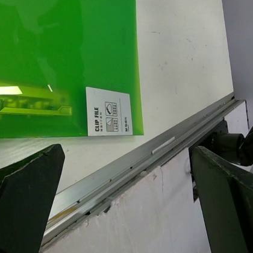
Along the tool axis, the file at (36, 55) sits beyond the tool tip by 10 cm.
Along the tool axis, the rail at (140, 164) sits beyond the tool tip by 9 cm.
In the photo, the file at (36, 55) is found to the left of the gripper.
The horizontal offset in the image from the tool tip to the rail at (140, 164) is 1 cm to the right.
